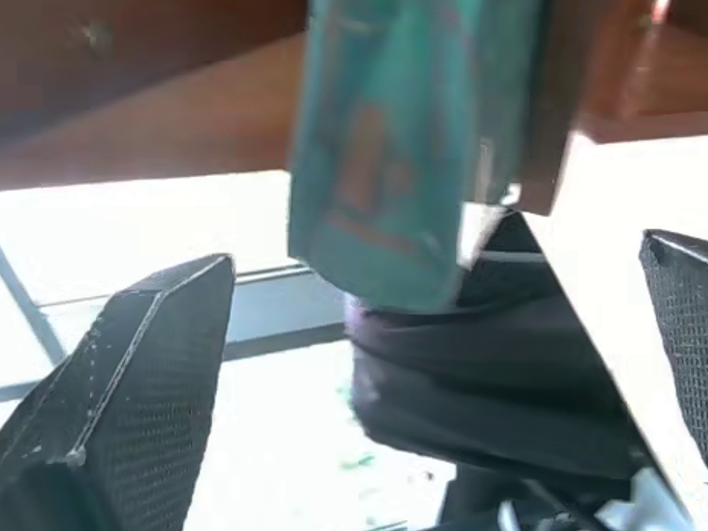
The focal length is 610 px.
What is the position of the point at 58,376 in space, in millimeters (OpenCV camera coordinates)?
(-32, 12, 68)

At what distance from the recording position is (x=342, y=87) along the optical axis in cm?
7.9

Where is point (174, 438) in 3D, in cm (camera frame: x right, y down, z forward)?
(-2.3, 2.2, 7.9)

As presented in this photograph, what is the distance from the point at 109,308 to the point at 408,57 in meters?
0.049

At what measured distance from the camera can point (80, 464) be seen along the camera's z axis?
61 millimetres

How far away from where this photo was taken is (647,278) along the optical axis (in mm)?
101

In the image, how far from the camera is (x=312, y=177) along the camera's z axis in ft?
0.286

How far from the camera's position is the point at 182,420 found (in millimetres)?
82

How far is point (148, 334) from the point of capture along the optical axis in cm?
7.1

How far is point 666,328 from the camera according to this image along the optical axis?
96 millimetres

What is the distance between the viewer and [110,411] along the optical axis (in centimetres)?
6.4

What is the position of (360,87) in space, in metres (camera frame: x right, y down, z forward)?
(0.001, -0.023, 0.078)

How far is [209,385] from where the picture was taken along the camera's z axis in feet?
0.301
